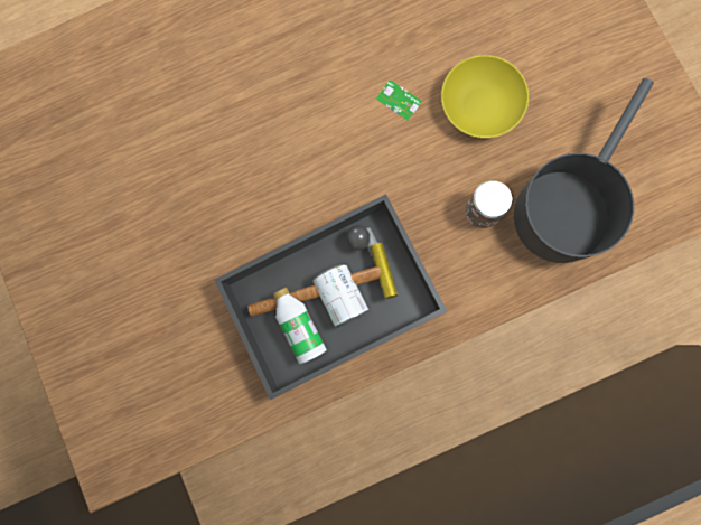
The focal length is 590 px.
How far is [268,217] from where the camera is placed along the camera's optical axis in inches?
49.13

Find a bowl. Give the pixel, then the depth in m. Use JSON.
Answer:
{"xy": [485, 96], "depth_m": 1.257}

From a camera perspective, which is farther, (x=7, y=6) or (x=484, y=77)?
(x=7, y=6)

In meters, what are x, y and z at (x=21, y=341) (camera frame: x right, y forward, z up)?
(-1.079, 1.924, -0.261)

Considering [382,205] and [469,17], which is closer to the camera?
[382,205]

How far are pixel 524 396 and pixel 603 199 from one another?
2.700 feet

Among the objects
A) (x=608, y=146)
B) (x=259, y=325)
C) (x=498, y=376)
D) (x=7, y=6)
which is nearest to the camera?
(x=608, y=146)

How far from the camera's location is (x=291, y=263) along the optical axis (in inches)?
48.41

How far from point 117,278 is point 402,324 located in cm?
61.0

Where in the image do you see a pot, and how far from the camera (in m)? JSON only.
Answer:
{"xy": [579, 199], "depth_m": 1.219}

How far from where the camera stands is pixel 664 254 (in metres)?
1.870

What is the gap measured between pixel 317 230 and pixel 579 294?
106.9 centimetres

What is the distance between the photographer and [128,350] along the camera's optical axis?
1224 mm

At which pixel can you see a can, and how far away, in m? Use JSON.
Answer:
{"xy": [488, 204], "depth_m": 1.119}

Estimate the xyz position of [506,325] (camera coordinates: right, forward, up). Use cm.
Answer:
(49.3, 186.2, -19.8)

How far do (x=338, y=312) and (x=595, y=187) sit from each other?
23.31 inches

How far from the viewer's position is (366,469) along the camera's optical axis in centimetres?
182.4

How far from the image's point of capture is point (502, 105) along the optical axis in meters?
1.252

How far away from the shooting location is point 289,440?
1845 mm

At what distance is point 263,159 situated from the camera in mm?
1265
